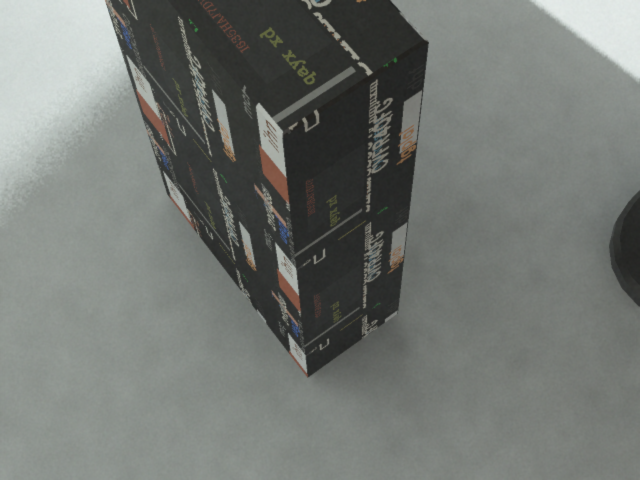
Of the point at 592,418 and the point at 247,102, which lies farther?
the point at 592,418

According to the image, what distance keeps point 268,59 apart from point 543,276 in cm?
18.9

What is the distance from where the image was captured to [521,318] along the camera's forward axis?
0.401 meters

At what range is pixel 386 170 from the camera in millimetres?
291

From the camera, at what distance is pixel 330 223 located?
29.5cm

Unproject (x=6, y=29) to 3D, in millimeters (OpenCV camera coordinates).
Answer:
(-120, -81, 452)

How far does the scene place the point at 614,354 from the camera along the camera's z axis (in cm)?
39.5

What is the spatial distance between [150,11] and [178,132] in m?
0.063

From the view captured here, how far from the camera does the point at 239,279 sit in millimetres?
395

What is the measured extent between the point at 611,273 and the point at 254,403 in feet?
0.428

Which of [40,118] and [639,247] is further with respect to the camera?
[40,118]

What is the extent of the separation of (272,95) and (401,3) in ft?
0.729

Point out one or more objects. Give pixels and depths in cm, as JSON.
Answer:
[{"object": "box", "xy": [287, 149], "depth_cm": 24.6}]

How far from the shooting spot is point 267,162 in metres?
0.263

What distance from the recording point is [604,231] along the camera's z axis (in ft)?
1.355

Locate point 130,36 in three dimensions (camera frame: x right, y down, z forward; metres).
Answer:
(-0.050, -0.054, 0.312)

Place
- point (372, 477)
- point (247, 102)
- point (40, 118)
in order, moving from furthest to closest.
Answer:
point (40, 118) → point (372, 477) → point (247, 102)

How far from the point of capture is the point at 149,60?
0.309 m
